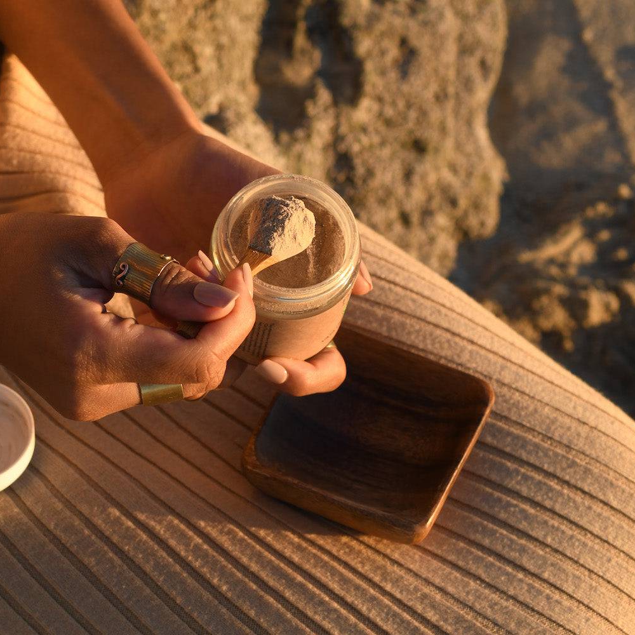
does the glass jar sit closer to the lens than the wooden rectangular bowl located at (371, 440) does
Return a boolean.
Answer: True
Find the depth of the wooden spoon located at (270, 240). In meters, please. Number only.
Answer: 0.498
Report the depth value at point (404, 345). In meters, please. Number only.
Answer: 0.624
Kindly provide the distance between the wooden rectangular bowl located at (371, 440) and point (515, 496). In meters, please. Number only.
Answer: 0.081
What distance separates point (539, 491) from the camera in meters? Number only.
Answer: 0.569
Point (180, 201) is how far from the camera in meters? Number only.
Answer: 0.633
